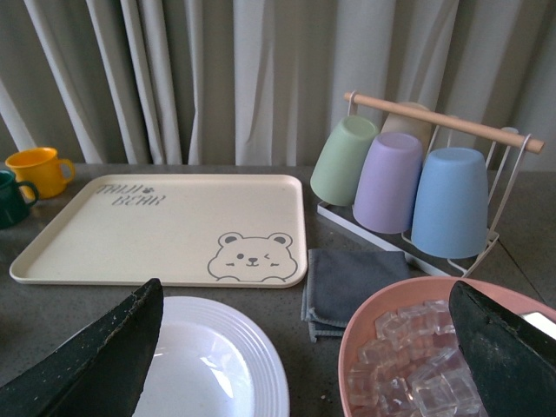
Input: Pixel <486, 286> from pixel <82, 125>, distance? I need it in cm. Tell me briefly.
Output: Approximately 69.4 cm.
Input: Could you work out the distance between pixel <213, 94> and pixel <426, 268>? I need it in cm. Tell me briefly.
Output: Close to 45.7 cm.
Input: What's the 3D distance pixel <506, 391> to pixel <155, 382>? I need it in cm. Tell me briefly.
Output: Just about 30.5 cm.
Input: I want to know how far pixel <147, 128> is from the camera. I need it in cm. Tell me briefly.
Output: I'd estimate 66.7 cm.
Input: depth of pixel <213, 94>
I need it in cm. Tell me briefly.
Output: Around 62.2 cm.
